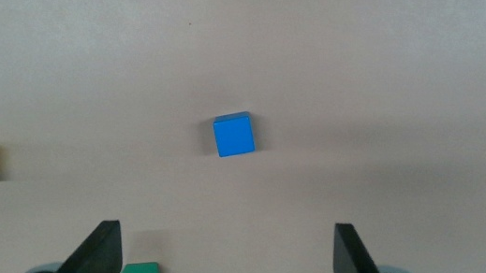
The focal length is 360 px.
Q: How far is the blue cube from my fingertips? Reply in plain English.
A: Something like 33.1 centimeters.
